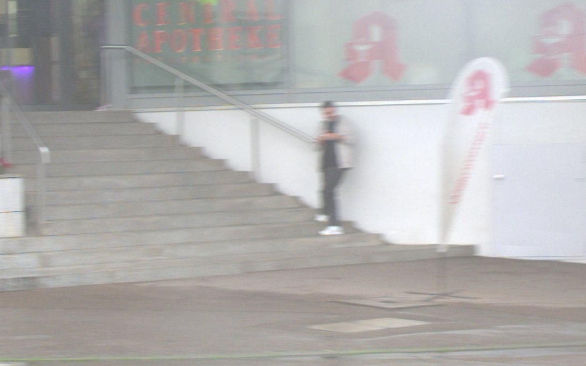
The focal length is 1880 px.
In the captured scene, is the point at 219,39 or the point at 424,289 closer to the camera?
the point at 424,289

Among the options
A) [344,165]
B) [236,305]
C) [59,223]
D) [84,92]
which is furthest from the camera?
[84,92]

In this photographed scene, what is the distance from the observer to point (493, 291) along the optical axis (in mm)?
21492

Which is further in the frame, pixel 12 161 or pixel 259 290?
pixel 12 161

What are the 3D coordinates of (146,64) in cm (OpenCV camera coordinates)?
(-205, -165, 2624)

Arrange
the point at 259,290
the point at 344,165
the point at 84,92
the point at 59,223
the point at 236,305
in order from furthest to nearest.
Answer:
the point at 84,92 → the point at 344,165 → the point at 59,223 → the point at 259,290 → the point at 236,305

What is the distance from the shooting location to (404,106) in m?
24.9

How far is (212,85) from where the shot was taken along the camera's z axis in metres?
25.6

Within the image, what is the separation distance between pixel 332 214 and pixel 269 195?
88 centimetres

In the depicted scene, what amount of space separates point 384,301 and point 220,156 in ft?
18.8

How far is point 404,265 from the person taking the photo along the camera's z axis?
78.0 ft

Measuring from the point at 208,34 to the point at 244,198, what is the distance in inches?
100

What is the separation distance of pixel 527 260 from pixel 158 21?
20.0 feet

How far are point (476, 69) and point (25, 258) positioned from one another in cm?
659

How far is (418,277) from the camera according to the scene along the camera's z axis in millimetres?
22558

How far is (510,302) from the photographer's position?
817 inches

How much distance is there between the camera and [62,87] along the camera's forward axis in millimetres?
30777

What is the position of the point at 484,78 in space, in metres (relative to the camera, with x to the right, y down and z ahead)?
(2.09, -1.14, 20.64)

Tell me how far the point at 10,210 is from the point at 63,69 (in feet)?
28.3

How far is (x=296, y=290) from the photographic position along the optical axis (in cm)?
2152

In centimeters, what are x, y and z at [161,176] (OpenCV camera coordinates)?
(-174, -9, 2479)

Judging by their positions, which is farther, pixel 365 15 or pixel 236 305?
pixel 365 15

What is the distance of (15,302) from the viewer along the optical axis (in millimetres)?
20337
